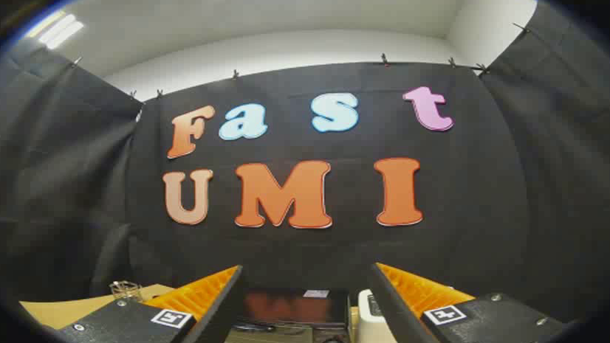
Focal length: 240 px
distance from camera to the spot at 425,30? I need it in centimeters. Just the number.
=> 189.9
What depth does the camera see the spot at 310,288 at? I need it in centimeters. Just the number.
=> 79.9
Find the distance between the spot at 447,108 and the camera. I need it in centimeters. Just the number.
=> 86.9
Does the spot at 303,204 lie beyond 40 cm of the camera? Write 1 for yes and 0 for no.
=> 1
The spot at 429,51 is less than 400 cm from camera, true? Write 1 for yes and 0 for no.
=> 1
